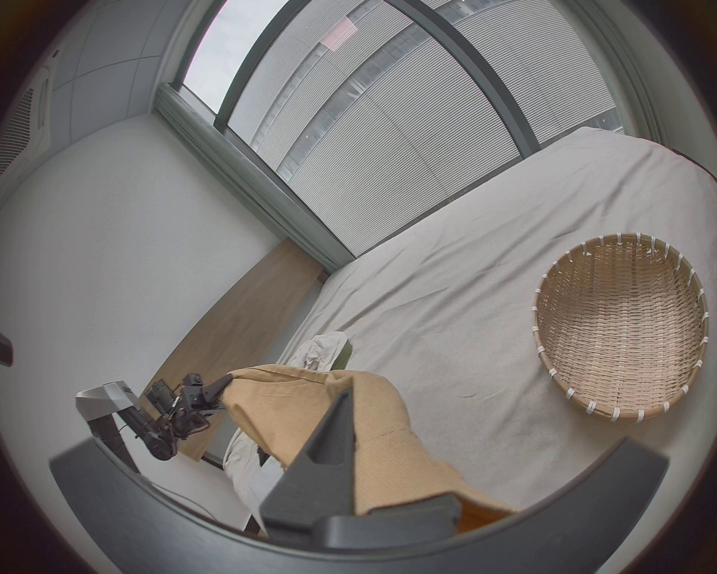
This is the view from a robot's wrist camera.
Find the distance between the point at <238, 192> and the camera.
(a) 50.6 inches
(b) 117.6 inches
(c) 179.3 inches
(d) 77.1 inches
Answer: a
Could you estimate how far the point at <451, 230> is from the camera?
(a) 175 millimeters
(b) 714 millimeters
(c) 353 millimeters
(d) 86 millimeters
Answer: b
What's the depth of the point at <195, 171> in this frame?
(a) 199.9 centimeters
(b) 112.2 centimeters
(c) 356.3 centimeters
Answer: b
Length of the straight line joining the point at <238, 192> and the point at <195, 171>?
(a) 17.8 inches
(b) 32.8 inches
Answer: a
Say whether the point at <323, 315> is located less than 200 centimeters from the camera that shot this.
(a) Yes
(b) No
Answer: a
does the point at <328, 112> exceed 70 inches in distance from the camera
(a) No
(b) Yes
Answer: a
